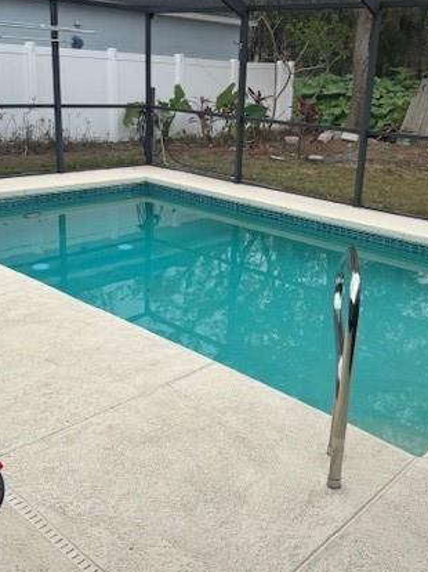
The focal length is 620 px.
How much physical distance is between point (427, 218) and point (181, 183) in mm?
3261

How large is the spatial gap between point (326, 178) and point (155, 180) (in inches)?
100

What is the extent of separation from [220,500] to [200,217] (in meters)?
5.82

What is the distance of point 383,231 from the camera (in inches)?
254

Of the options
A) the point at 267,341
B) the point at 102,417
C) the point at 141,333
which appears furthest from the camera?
the point at 267,341

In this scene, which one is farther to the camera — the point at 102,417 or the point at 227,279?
the point at 227,279

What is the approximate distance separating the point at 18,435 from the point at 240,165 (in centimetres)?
633

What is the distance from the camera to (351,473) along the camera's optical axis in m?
2.50

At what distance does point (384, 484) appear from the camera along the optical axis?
244cm

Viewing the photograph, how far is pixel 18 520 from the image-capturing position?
7.22ft

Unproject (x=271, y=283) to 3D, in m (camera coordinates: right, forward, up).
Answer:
(0.54, 5.90, 0.02)

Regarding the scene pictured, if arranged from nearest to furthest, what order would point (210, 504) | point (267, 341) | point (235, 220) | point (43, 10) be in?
point (210, 504) → point (267, 341) → point (235, 220) → point (43, 10)

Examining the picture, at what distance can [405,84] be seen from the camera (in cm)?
1170

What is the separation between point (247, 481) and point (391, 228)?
4.56 m

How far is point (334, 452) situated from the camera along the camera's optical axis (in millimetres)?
2366

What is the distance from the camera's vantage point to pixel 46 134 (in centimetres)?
1062

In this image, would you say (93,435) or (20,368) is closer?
(93,435)

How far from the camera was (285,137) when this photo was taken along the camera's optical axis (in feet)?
38.2

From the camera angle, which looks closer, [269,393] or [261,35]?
[269,393]

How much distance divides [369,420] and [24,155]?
824cm

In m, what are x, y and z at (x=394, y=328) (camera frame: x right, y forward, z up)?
(1.42, 4.90, -0.33)

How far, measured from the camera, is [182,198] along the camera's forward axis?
8.43 metres

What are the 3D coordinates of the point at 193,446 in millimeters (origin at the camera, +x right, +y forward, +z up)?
(-81, 2644, -665)
